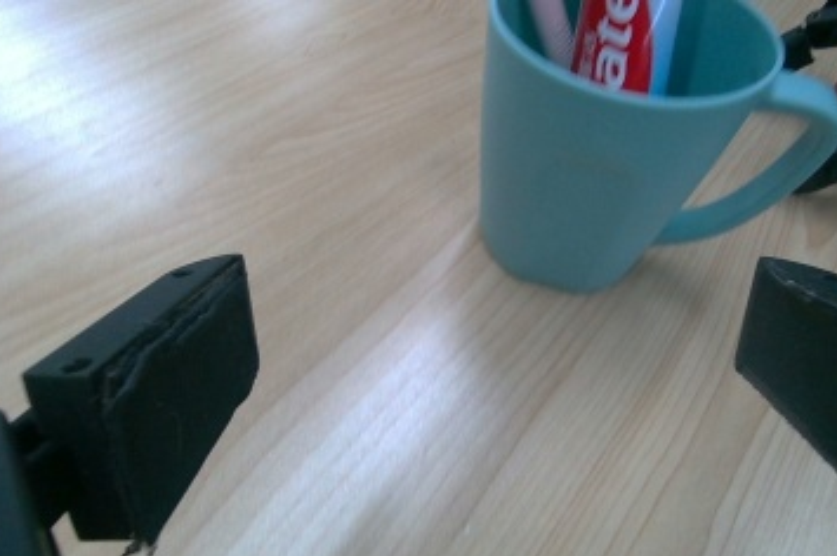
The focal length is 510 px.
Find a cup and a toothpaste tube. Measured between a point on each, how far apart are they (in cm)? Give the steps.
Cup: pixel (602, 156), depth ≈ 15.1 cm
Toothpaste tube: pixel (625, 29), depth ≈ 15.4 cm
Gap in the image plane ≈ 4.0 cm
Depth gap = 15.4 - 15.1 = 0.3 cm
Straight-line distance = sqrt(gap in the image plane^2 + depth gap^2) = sqrt(4.0^2 + 0.3^2) = 4.0 cm
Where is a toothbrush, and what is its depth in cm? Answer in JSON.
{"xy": [552, 24], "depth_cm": 17.7}
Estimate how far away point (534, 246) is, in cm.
20.0
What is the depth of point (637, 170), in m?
0.154
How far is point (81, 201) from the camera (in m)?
0.226
